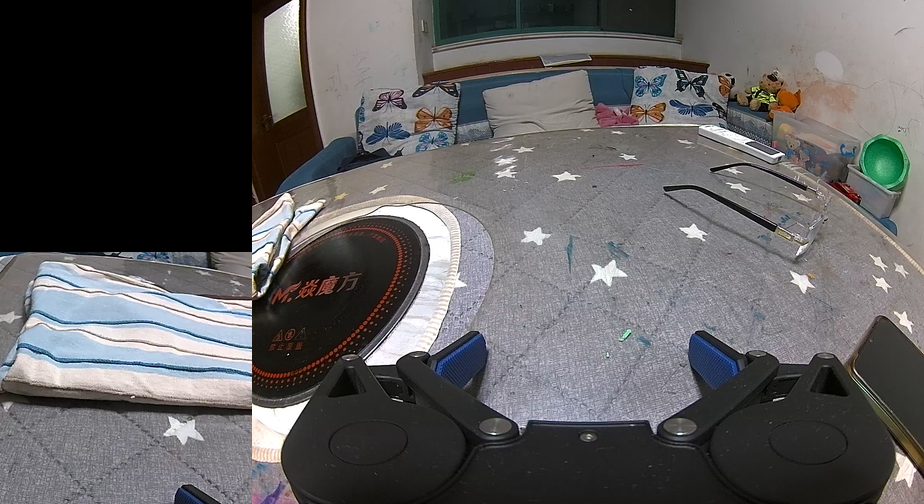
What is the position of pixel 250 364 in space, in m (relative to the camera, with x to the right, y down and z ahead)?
(0.100, -0.012, 0.272)

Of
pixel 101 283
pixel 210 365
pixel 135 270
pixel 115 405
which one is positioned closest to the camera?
pixel 115 405

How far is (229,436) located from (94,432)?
0.083 m

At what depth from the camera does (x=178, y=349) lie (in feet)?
0.894

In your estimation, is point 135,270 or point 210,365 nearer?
point 210,365

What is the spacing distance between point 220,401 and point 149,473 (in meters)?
0.081

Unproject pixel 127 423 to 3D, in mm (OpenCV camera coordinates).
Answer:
(1, 27, 210)

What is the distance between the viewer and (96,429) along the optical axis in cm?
20.2

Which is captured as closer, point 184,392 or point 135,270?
point 184,392

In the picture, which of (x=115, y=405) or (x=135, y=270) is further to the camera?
(x=135, y=270)

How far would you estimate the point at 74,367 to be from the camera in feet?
0.748

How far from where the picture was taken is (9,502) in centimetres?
15.0

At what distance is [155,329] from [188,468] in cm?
13.0

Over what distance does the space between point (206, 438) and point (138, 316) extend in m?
0.127

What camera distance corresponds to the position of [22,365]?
21.6cm

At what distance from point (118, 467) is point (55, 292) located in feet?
0.570

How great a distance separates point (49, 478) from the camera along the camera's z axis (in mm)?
166

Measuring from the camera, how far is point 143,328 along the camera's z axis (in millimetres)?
281

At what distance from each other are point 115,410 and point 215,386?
72 millimetres

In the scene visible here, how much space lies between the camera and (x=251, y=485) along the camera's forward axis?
17.9cm

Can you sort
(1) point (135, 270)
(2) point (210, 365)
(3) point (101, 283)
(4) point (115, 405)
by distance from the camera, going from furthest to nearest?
1. (1) point (135, 270)
2. (3) point (101, 283)
3. (2) point (210, 365)
4. (4) point (115, 405)

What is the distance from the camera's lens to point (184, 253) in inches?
70.03

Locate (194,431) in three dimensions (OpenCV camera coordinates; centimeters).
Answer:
(4.2, 3.1, 21.1)
